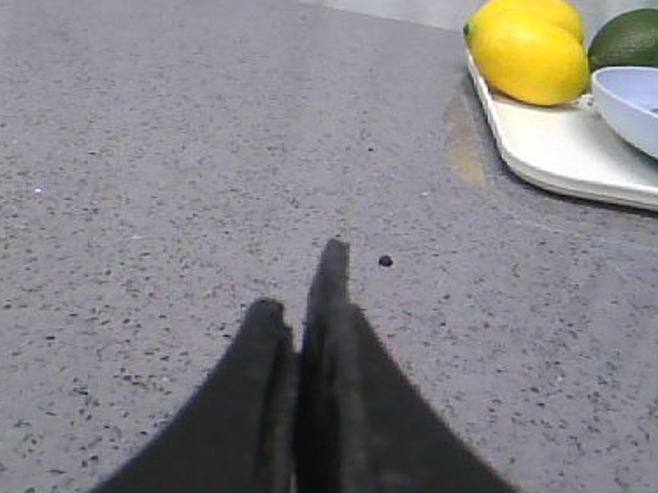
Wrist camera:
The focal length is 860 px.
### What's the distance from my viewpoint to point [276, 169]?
410 millimetres

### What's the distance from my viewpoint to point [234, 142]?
431 millimetres

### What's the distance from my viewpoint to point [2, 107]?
423 millimetres

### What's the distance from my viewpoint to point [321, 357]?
111 millimetres

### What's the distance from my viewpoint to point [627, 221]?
426 millimetres

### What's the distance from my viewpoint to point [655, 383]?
300 millimetres

